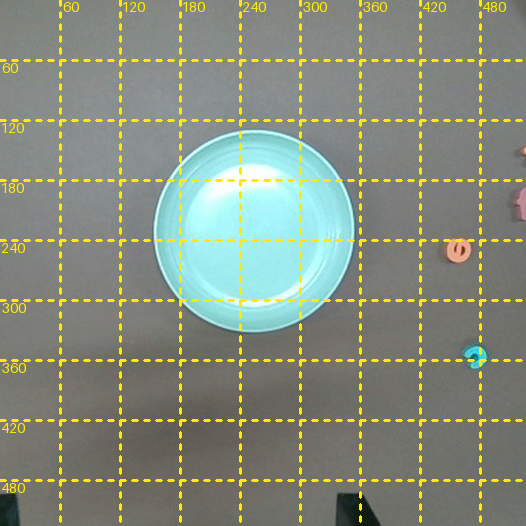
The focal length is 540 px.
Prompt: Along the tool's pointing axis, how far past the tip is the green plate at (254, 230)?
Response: 39.1 centimeters

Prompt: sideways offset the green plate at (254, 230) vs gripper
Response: 5.1 centimeters to the right

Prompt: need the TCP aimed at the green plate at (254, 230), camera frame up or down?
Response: Up

